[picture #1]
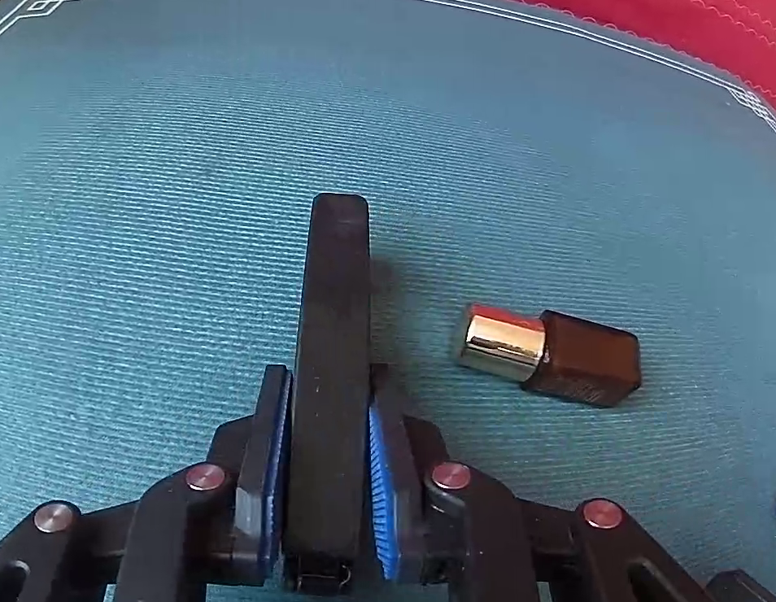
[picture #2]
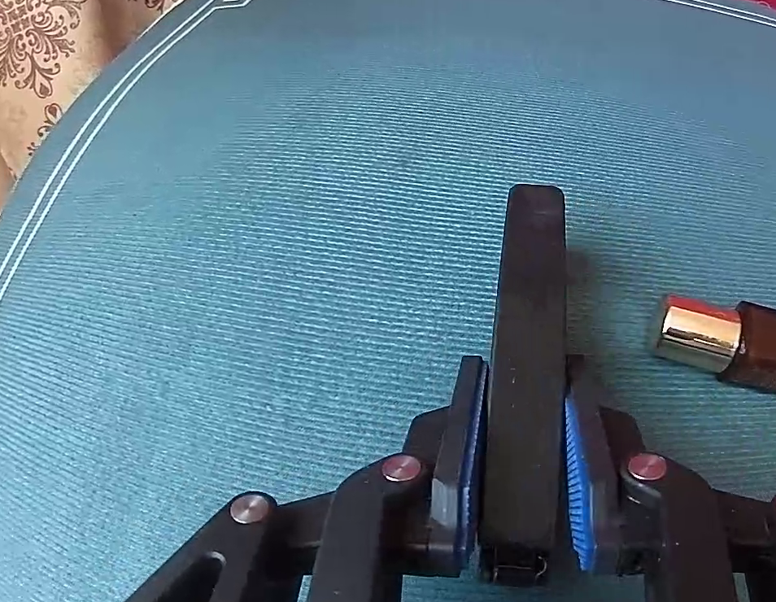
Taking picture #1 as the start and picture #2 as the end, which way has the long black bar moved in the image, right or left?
Right.
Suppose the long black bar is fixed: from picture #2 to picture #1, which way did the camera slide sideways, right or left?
Right.
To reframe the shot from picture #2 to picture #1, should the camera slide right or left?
Right.
